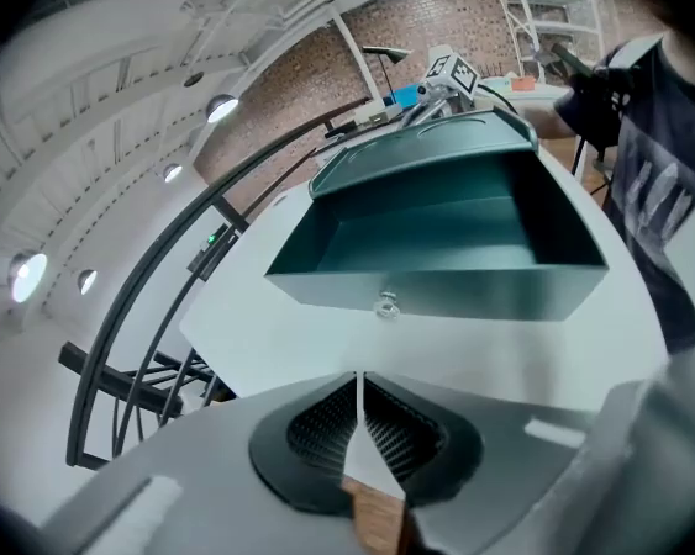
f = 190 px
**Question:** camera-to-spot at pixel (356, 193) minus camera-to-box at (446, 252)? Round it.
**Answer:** Close to 6 cm.

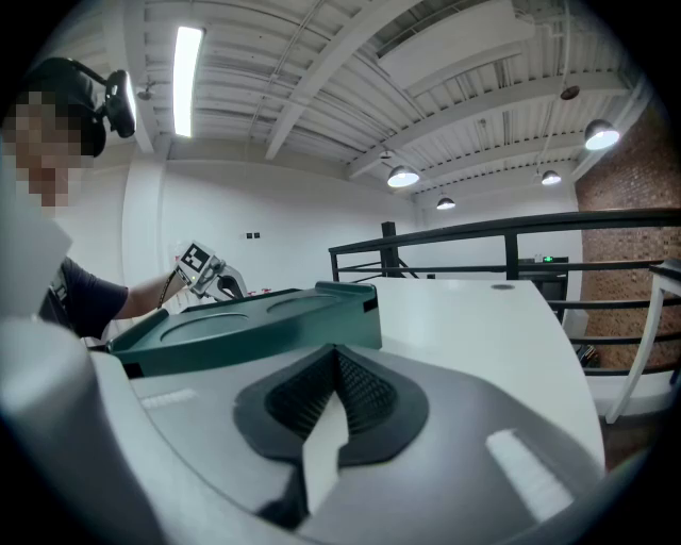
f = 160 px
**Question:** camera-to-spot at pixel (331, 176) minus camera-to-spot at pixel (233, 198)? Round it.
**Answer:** Close to 97 cm.

